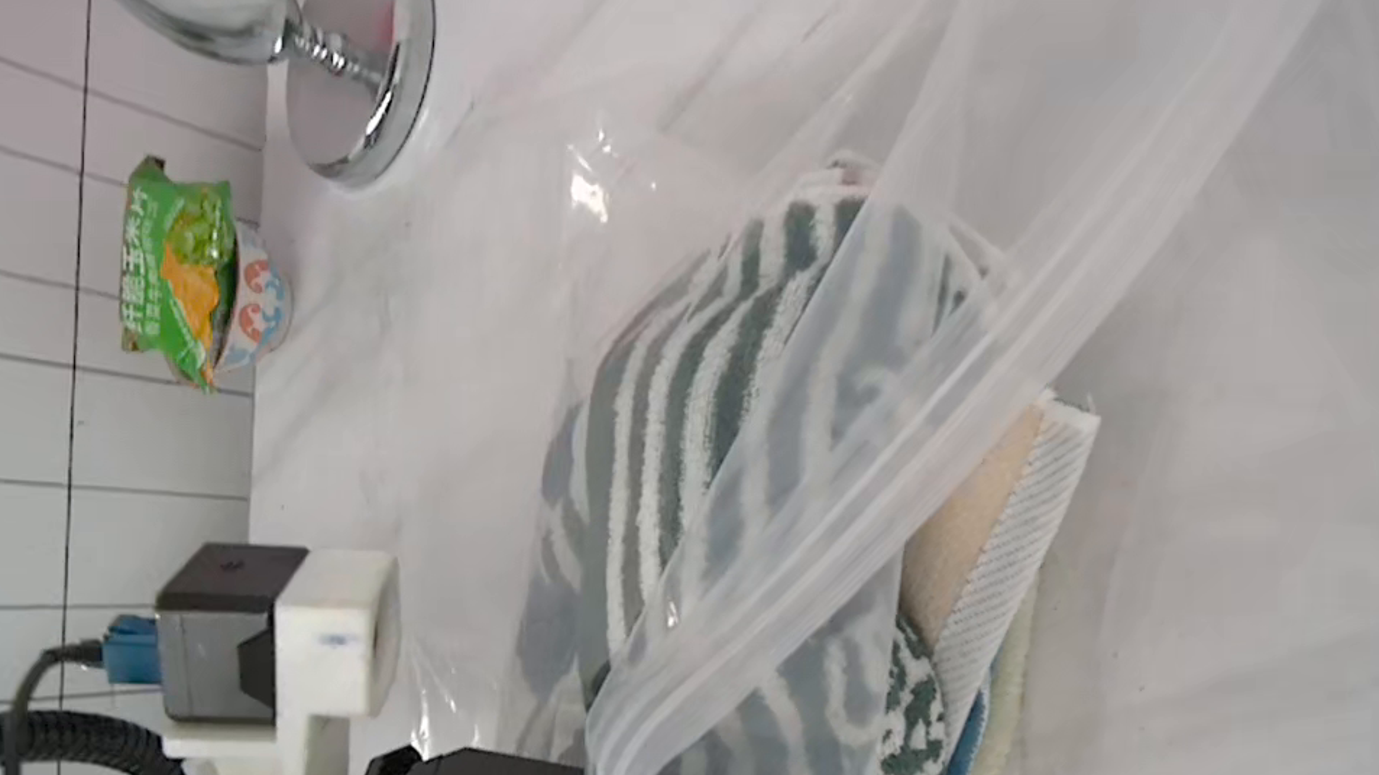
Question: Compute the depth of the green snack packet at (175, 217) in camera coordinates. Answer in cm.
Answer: 64.0 centimetres or so.

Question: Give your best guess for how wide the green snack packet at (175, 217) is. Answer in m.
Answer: It's about 0.073 metres across.

